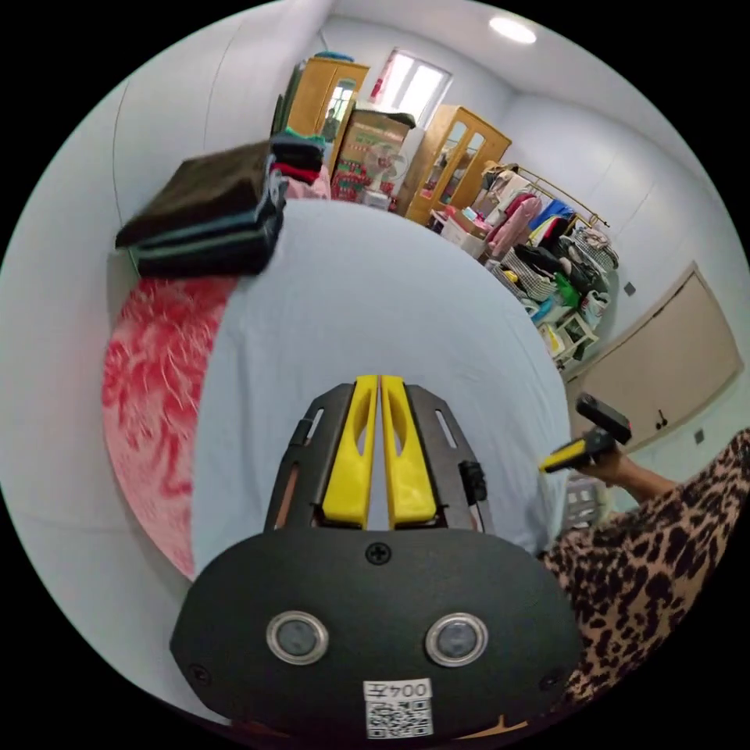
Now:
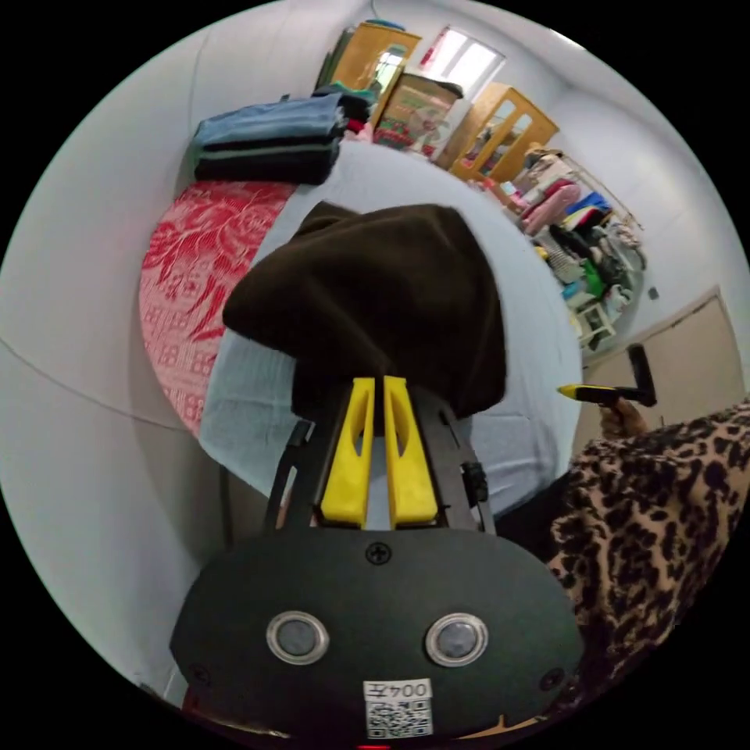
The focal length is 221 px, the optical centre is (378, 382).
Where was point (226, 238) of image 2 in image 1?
[170, 368]
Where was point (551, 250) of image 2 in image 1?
[521, 272]
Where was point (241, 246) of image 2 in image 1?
[185, 379]
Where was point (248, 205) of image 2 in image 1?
[188, 316]
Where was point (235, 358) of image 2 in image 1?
[203, 509]
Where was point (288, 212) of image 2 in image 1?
[228, 323]
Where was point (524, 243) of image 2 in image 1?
[489, 275]
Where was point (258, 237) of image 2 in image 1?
[201, 364]
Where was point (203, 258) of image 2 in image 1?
[152, 398]
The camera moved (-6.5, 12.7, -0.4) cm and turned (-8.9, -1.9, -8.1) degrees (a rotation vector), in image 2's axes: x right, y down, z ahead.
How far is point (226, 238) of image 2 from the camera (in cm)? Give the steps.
In image 1: (170, 368)
Lens distortion: too large to triangulate
Depth: about 26.1 cm
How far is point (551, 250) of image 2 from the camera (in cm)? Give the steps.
In image 1: (521, 272)
Lens distortion: too large to triangulate
Depth: about 119.6 cm
